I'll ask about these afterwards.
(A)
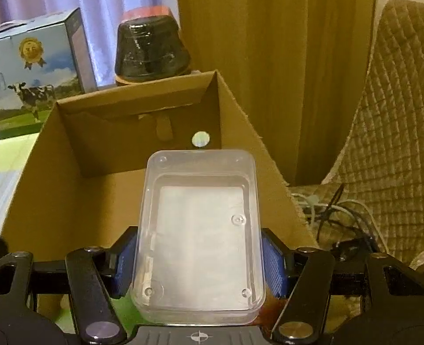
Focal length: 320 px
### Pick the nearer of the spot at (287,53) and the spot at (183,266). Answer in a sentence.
The nearer one is the spot at (183,266).

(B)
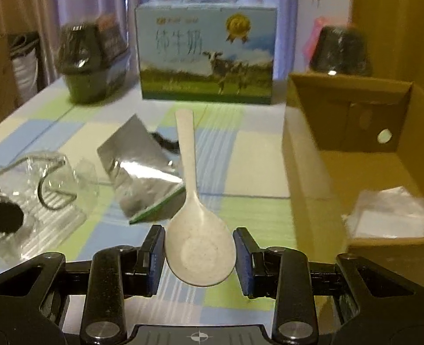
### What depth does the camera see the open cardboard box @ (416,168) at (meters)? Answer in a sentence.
It's roughly 0.440 metres from the lens.

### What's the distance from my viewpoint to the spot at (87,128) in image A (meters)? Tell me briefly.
About 0.405 metres from the camera.

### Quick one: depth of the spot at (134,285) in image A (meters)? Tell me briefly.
0.114 metres, roughly.

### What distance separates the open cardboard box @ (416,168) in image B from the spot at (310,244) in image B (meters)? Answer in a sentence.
The distance is about 0.283 metres.

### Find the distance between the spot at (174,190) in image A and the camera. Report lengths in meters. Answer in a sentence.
I'd say 0.143 metres.

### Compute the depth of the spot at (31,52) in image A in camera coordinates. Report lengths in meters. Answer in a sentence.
It's 0.473 metres away.

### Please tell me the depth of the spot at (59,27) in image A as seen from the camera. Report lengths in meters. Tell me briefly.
0.459 metres, roughly.

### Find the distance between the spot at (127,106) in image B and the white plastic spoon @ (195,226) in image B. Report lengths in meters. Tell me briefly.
About 0.560 metres.

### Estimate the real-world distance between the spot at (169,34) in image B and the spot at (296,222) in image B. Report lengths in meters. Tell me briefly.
Approximately 0.433 metres.

